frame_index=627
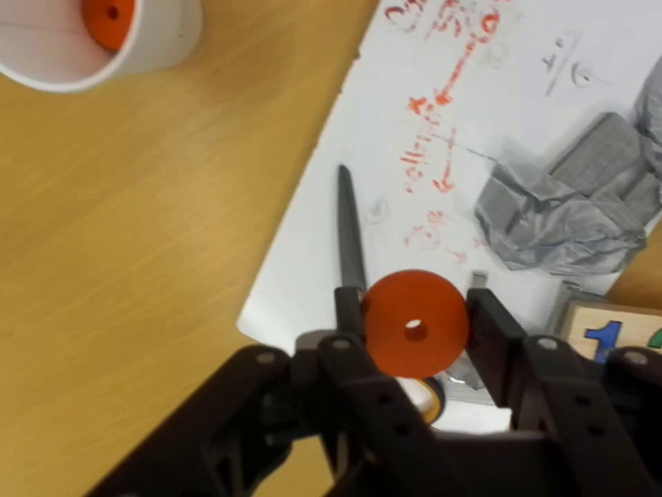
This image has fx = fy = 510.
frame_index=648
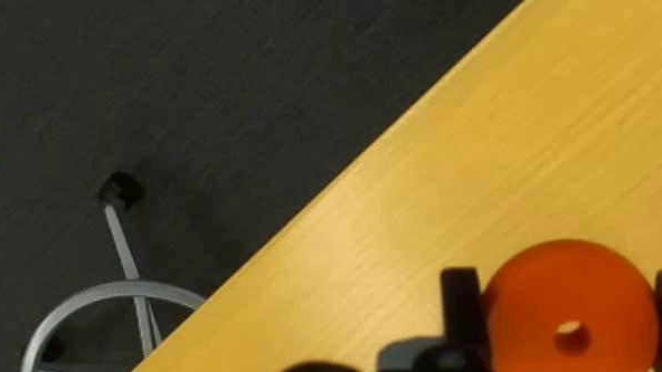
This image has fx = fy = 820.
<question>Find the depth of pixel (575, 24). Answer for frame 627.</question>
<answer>~27.7 cm</answer>
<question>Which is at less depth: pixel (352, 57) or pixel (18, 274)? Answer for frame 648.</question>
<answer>pixel (352, 57)</answer>
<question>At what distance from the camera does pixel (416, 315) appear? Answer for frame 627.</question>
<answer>~16.0 cm</answer>
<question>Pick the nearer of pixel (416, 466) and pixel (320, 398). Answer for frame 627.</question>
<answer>pixel (416, 466)</answer>
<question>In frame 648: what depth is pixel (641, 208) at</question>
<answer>~38.9 cm</answer>
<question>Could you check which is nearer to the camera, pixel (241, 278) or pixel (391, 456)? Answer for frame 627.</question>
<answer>pixel (391, 456)</answer>
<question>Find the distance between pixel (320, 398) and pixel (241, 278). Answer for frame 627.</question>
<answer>~23.9 cm</answer>
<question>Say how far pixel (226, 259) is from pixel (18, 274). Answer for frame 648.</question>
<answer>~46.5 cm</answer>
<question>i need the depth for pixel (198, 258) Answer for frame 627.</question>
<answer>~34.9 cm</answer>
